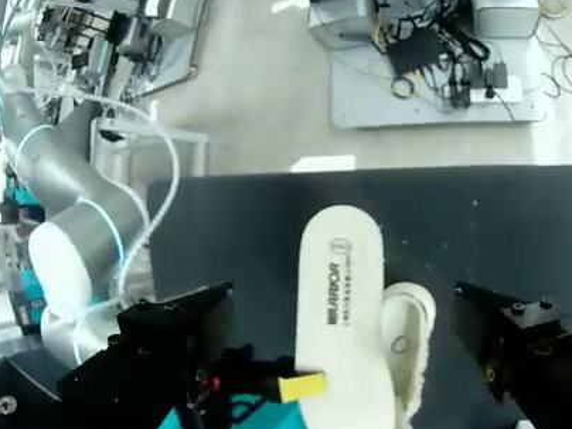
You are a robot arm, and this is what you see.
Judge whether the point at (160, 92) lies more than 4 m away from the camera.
no

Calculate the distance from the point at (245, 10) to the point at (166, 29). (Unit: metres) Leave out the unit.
0.53

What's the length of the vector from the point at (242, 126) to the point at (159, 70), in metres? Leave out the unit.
0.90

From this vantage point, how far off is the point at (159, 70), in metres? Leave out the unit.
1.75

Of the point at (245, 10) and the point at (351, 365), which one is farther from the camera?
point at (245, 10)

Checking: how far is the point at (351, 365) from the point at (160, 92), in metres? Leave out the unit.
2.13

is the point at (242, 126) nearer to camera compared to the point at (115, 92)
yes

